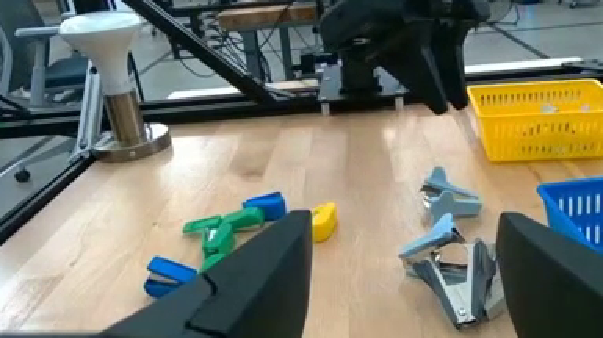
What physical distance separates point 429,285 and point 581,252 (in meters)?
0.267

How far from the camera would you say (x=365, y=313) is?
0.349 meters

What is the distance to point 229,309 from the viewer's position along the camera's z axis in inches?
2.66

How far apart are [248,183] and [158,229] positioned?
0.106 m

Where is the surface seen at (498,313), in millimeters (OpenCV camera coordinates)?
(130, 95, 325)

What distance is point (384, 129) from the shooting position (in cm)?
65.2

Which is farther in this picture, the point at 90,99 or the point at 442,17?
the point at 90,99

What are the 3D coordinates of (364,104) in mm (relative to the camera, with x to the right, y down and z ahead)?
(92, -94, 733)

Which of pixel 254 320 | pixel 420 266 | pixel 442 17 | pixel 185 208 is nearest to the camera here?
pixel 254 320

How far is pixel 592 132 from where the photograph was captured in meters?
0.501

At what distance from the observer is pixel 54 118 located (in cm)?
81.5

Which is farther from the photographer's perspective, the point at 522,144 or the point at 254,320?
the point at 522,144

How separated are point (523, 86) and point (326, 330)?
40.5cm

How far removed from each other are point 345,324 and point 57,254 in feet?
0.931

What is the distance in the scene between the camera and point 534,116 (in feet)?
1.648

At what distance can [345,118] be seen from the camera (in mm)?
707

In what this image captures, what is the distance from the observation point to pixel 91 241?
494mm

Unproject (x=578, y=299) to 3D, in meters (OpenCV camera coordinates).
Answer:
(0.040, 0.019, 0.070)

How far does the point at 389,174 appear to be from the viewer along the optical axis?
533 millimetres

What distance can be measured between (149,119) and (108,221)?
296 millimetres

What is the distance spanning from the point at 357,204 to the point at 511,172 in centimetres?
16.2

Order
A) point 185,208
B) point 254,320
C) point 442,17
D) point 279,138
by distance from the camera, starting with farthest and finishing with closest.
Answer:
point 279,138, point 185,208, point 442,17, point 254,320

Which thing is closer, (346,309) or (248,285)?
(248,285)
